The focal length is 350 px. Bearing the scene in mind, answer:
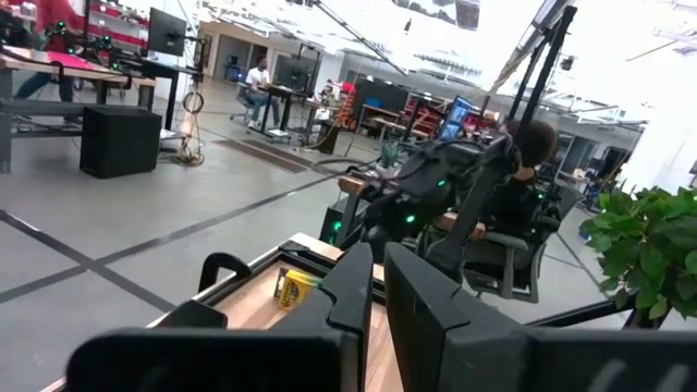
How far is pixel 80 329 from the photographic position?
1579 mm

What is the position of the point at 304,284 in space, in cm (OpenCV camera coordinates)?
(-9.0, 16.7, 68.6)

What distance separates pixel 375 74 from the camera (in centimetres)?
556.5

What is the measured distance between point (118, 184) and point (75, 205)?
56.3 cm

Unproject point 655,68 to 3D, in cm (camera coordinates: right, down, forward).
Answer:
(367.2, -158.0, 421.2)

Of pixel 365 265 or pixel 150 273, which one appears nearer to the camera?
pixel 365 265

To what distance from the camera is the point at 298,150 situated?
19.876 feet

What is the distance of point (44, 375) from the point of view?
134.4cm

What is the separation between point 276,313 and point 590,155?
5454 mm

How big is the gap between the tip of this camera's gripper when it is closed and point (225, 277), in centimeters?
70.6

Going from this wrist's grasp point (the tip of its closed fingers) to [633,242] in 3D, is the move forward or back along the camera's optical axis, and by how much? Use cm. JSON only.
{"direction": "forward", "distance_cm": 38.1}

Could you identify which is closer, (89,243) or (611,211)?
(611,211)

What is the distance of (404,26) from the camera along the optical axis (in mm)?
5197

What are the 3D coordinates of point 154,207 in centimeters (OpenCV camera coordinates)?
(-163.0, 7.1, 290.6)

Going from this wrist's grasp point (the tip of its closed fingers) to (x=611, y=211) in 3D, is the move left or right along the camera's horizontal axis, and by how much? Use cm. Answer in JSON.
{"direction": "right", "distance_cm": 38.4}

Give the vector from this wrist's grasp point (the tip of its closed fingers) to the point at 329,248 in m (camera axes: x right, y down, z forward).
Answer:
(-0.070, 0.121, 0.884)

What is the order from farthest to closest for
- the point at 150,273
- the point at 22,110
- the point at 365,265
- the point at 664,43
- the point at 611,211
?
the point at 664,43 → the point at 22,110 → the point at 150,273 → the point at 611,211 → the point at 365,265

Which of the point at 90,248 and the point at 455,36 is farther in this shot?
the point at 455,36

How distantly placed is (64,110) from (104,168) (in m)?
0.762

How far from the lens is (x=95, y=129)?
3.021 m

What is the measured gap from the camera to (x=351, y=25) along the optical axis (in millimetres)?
5418

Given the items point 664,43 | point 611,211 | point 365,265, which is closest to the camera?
point 365,265

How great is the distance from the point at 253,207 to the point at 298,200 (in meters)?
0.650

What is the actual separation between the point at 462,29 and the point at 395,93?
4.144 ft

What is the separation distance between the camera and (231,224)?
2992 millimetres

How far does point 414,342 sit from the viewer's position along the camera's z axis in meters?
0.074

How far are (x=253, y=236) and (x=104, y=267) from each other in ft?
3.551
